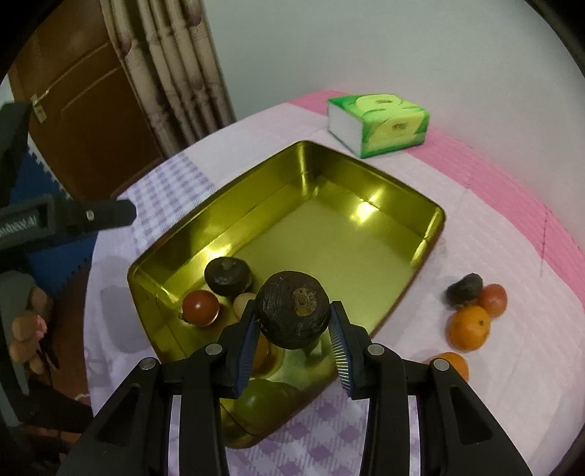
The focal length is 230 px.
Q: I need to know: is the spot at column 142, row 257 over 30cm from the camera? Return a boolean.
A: false
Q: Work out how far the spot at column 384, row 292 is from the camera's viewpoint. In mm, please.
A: Depth: 177mm.
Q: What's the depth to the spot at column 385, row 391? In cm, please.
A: Roughly 5.3cm.
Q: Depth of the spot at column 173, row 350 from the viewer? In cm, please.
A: The spot at column 173, row 350 sits about 14.6cm away.
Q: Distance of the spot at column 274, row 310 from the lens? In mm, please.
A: Its depth is about 97mm.
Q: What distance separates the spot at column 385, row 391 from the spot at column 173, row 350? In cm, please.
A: 15.7cm or so.
